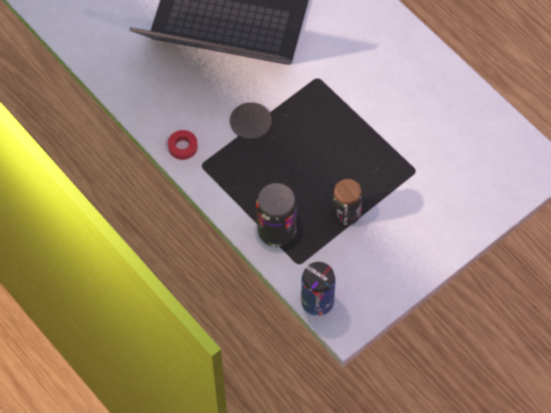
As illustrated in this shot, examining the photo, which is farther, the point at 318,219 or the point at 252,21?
the point at 252,21

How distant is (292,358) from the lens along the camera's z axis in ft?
13.169

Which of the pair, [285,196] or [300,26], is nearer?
[285,196]

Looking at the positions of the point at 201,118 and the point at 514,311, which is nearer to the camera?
the point at 201,118

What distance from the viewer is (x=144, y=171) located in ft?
14.003

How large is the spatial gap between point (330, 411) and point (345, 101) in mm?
837

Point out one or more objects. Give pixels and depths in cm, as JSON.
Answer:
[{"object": "coaster", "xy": [250, 120], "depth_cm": 352.7}, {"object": "jar", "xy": [276, 215], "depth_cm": 325.9}]

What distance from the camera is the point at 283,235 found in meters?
3.336

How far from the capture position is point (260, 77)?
3585mm

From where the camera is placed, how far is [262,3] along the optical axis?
3665 millimetres

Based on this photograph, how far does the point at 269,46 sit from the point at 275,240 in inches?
19.82

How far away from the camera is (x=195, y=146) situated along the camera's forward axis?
3.480 m

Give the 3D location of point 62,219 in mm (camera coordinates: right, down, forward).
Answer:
(-397, 25, 2991)

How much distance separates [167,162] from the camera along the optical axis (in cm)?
348.4

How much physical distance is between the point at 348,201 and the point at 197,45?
504 mm

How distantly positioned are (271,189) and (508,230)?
0.522 metres

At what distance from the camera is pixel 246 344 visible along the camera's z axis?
4.032 meters

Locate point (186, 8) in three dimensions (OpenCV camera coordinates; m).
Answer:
(-0.203, -0.453, 3.658)
